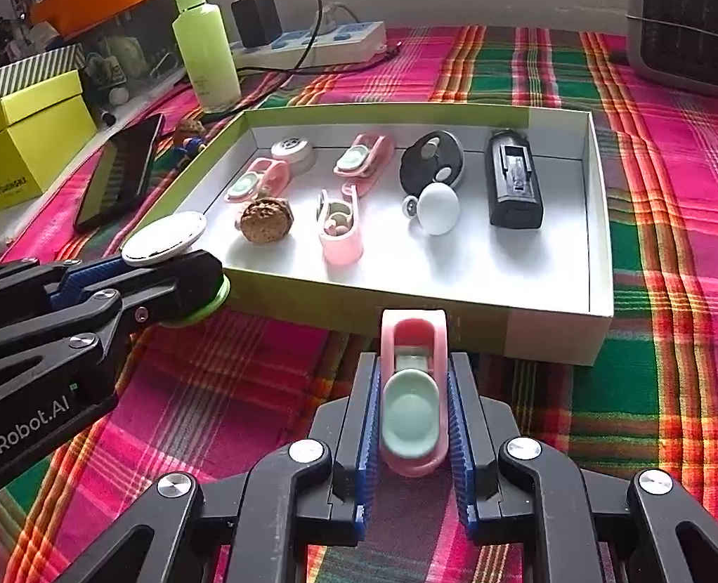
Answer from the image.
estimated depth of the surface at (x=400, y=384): 10.8 cm
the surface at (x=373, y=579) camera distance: 12.5 cm
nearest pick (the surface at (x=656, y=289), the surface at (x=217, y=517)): the surface at (x=217, y=517)
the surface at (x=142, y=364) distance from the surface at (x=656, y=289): 25.8 cm
